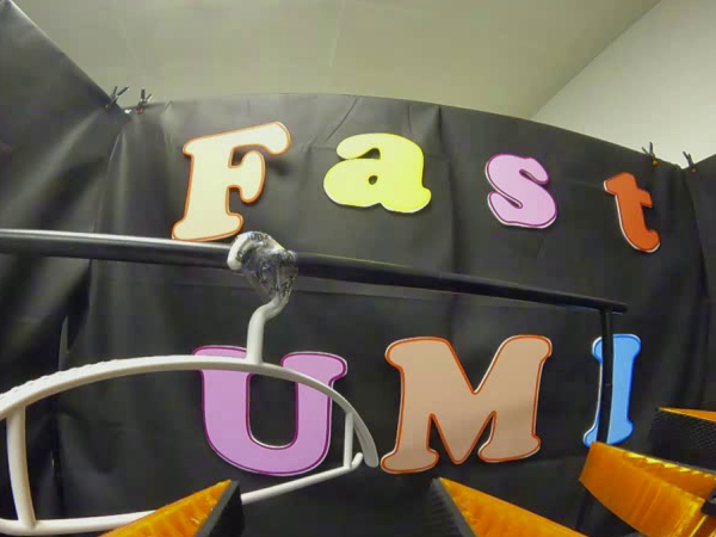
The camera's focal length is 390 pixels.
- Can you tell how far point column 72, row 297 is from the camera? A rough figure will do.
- 57cm.
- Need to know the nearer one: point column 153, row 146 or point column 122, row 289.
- Looks like point column 122, row 289.
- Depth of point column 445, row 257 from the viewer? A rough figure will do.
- I'd say 68cm.
